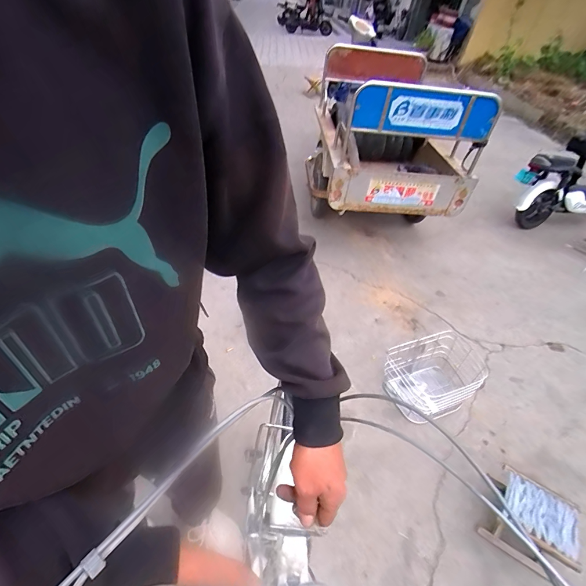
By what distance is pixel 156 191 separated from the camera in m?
0.22

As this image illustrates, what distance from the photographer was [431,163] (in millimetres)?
2081

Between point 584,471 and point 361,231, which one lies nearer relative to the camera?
point 584,471

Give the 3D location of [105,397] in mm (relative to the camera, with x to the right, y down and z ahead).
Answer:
(-154, 86, 276)

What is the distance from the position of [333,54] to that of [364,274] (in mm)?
1570

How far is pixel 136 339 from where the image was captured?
0.25m

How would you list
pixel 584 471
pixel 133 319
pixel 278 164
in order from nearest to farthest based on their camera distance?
pixel 133 319 < pixel 278 164 < pixel 584 471

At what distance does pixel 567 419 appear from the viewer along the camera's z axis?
1.49m

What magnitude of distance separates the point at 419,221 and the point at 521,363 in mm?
1196

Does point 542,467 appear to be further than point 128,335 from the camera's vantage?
Yes

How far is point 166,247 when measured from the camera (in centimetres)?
24.4

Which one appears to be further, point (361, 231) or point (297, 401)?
point (361, 231)

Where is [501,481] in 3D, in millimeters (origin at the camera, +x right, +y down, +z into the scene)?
(767, 696, 1238)

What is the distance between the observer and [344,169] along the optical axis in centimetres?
186.1

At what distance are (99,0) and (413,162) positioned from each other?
2.37m

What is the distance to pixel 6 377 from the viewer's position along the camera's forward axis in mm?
201

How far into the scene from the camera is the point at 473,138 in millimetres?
1886

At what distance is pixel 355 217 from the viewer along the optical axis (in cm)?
272.8

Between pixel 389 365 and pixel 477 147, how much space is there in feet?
4.32

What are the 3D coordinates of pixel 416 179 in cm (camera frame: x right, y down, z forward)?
(75.9, -69.5, 205.8)

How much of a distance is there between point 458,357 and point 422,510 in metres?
0.68

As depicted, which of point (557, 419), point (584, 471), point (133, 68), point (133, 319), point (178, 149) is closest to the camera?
point (133, 68)

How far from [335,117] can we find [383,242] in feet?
3.09
